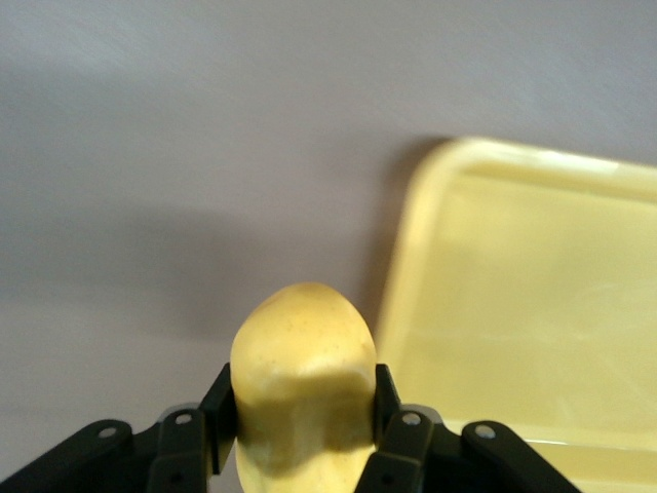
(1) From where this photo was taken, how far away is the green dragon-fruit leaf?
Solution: I can't tell, because I don't see any green dragon-fruit leaf.
(2) Which is at a greater distance from the camera, the point at (293, 104) or the potato?
Solution: The point at (293, 104) is the more distant one.
